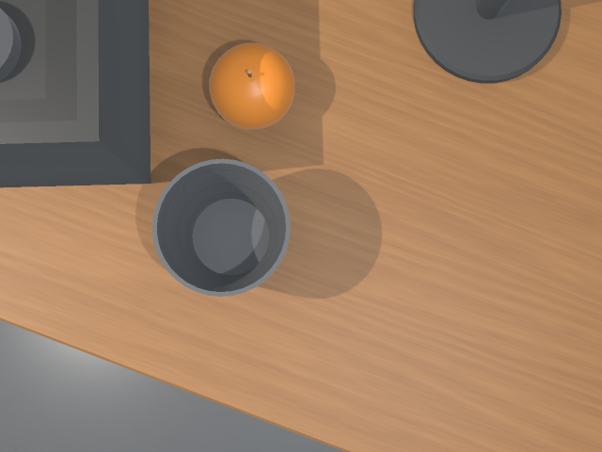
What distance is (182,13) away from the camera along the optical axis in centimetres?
65.6

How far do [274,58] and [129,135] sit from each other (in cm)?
11.9

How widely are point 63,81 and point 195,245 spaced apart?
6.42 inches

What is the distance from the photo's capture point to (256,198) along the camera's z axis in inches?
24.17

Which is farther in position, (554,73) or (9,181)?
(554,73)

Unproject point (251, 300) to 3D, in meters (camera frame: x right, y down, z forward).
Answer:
(-0.037, 0.057, 0.636)

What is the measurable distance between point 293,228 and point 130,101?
15.7 cm

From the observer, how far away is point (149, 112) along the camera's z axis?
644mm

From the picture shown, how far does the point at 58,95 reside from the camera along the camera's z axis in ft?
2.12

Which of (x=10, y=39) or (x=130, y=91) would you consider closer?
(x=130, y=91)

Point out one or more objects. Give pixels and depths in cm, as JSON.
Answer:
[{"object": "cup", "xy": [221, 227], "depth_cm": 63.7}]

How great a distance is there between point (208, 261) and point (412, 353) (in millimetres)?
169

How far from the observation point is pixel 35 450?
1.43 m

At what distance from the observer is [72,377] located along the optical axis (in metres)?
1.44

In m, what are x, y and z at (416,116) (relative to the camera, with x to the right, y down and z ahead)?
(0.089, -0.085, 0.650)

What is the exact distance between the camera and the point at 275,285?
25.08 inches

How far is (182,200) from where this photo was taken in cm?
59.0

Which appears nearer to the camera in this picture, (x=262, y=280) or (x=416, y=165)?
(x=262, y=280)
